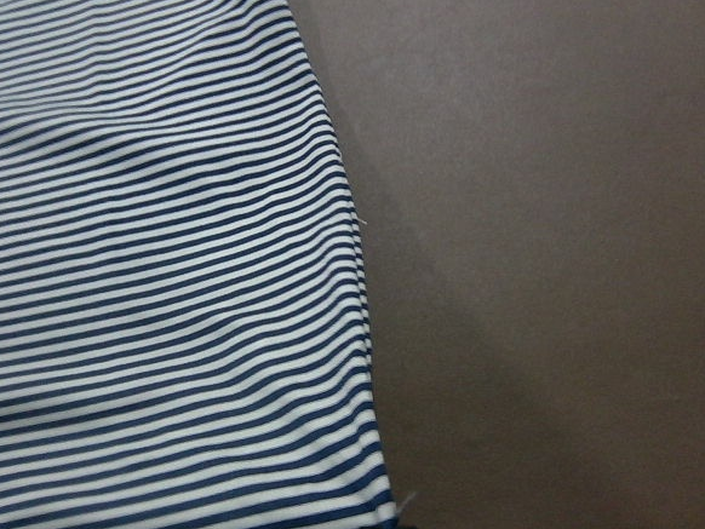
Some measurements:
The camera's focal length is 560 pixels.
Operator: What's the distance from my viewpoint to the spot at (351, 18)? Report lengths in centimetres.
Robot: roughly 28.1 centimetres
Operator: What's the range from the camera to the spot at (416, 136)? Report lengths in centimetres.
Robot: roughly 25.8 centimetres
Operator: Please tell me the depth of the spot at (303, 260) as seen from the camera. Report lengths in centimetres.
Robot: roughly 23.9 centimetres
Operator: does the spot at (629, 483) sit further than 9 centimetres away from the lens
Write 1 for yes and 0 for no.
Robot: 1
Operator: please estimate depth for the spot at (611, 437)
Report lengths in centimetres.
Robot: roughly 21.1 centimetres
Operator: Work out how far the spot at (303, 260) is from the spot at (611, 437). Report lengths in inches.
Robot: roughly 5.4 inches
